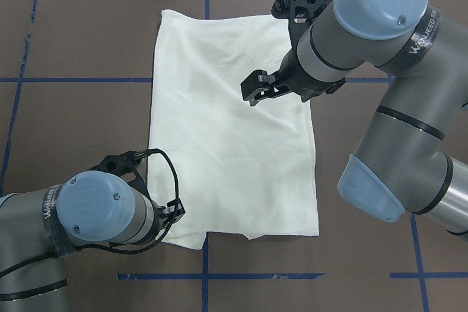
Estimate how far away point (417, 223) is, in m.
0.79
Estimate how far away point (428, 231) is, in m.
0.79
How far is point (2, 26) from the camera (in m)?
0.94
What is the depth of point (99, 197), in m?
0.45
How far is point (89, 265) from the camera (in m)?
0.76
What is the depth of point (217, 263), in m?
0.77
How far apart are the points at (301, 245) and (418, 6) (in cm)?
51.7
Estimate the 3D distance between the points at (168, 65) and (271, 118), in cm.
25.0
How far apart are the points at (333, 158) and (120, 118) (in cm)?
44.6
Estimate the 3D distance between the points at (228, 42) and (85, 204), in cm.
56.4
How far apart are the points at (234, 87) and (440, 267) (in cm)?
52.3
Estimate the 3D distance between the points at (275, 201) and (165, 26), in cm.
45.2
